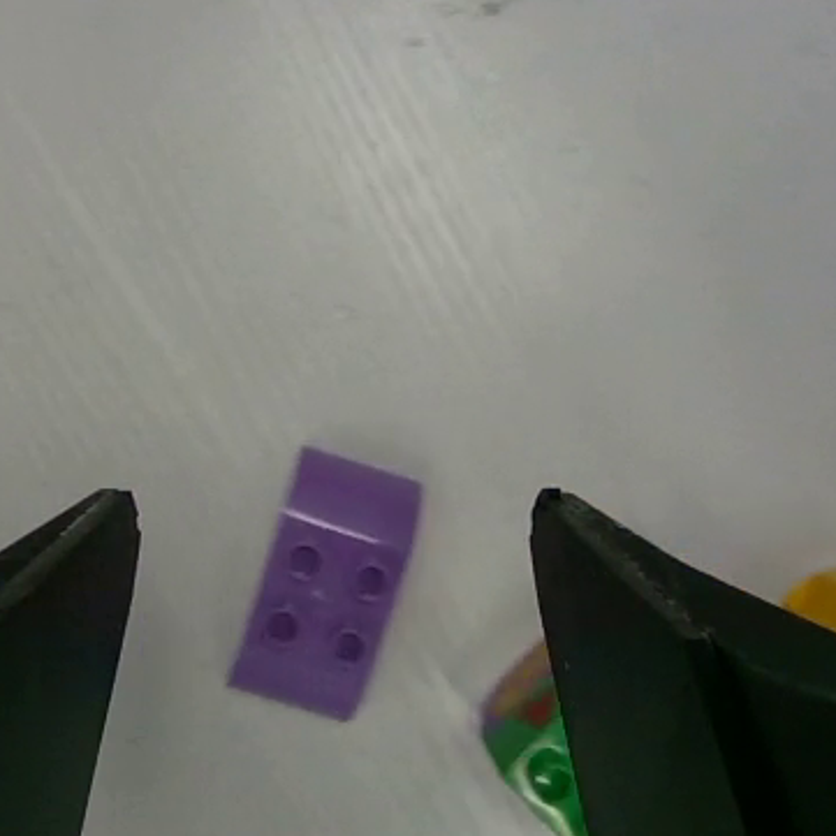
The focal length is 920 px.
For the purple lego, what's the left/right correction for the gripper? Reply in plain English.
It comes to 0.3 cm to the right.
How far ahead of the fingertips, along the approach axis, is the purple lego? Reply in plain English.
Approximately 3.0 cm.
